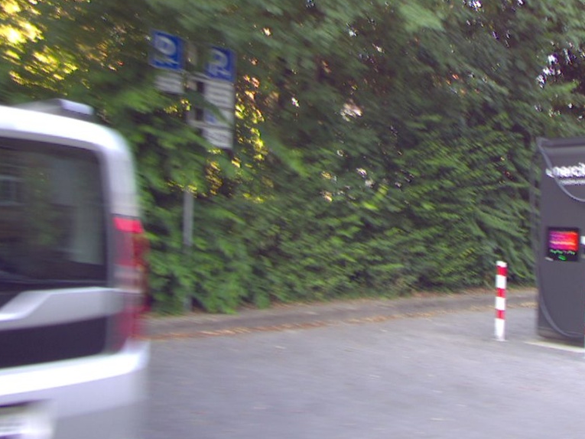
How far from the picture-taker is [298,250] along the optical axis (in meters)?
10.6

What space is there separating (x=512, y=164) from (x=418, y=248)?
88.1 inches

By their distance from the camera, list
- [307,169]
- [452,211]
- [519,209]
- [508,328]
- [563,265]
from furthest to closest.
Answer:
[519,209] > [452,211] > [307,169] > [508,328] > [563,265]

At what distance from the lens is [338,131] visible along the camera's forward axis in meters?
10.9

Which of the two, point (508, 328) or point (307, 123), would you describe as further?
point (307, 123)

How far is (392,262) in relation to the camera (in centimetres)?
1122

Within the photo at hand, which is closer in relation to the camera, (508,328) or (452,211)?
(508,328)

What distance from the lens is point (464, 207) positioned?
12190mm

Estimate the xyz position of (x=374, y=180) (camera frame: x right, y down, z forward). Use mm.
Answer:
(1266, -581, 11565)

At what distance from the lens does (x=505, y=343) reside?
846cm

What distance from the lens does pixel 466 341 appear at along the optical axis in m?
8.47

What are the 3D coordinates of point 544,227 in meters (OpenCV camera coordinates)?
(3.00, 0.10, 8.86)

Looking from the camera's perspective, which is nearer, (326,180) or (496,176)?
(326,180)

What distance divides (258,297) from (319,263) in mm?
1314

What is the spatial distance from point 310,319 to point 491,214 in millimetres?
4179

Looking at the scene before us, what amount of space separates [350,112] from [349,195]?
1167 mm

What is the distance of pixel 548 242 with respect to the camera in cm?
888

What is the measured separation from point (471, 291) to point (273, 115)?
14.6 ft

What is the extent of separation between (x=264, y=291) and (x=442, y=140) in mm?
3964

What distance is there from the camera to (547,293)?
8.84 metres

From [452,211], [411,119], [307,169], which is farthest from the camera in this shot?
[452,211]

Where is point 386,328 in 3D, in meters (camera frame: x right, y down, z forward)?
(1.16, 1.27, 9.14)

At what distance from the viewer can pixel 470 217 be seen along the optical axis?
1270cm
